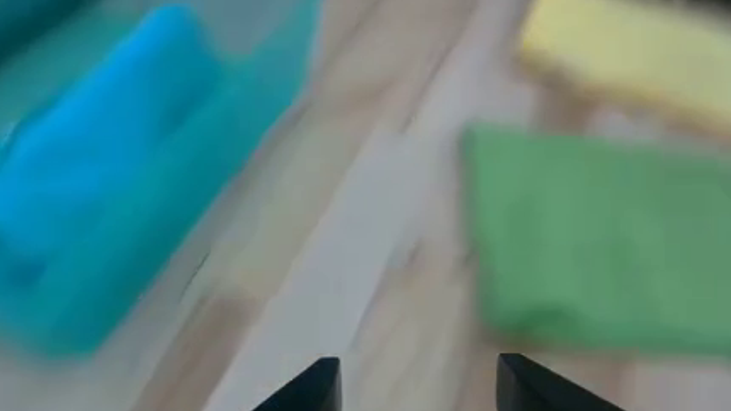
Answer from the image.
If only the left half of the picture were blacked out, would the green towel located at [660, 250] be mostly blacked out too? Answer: no
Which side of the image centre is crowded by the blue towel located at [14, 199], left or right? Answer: left
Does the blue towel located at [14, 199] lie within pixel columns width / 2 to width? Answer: no
